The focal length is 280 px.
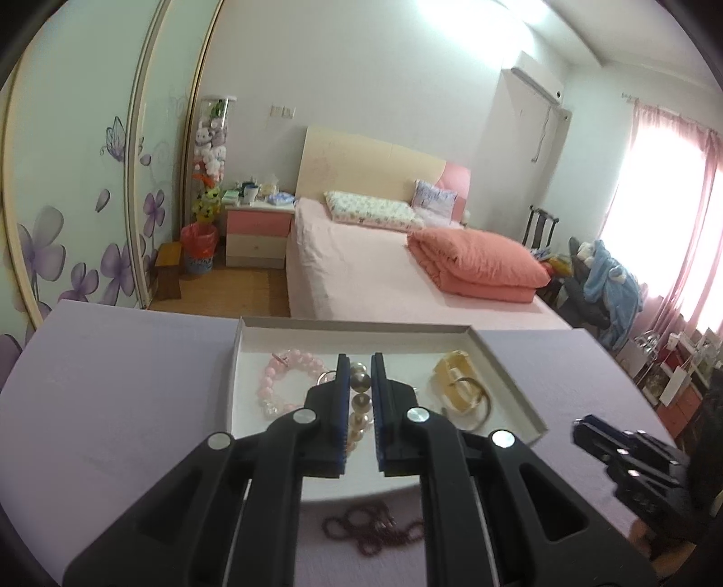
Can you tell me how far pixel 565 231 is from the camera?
7.472 ft

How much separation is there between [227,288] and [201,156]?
0.91 meters

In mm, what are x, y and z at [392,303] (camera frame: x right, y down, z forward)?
(123, 33, 1068)

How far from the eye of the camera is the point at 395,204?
203.6cm

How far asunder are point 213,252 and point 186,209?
19.71 inches

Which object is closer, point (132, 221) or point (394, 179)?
point (132, 221)

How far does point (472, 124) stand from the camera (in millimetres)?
2004

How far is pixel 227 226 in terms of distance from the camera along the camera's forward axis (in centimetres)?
164.2

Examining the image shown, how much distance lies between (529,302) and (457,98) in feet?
5.90

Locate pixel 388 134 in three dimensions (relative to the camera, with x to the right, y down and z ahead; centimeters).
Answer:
(21.5, -126.1, 191.1)

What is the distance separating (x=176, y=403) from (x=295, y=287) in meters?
1.18

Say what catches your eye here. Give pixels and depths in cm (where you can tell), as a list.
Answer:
- tray (511,384): 30.7 cm
- dark red bead string (375,533)
- white pearl bracelet (359,407)

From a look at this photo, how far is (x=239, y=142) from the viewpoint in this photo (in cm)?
164.5

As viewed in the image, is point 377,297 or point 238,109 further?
point 238,109

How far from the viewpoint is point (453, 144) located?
2.08 m

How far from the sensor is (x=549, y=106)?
2.00 metres

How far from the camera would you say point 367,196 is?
2.07 meters
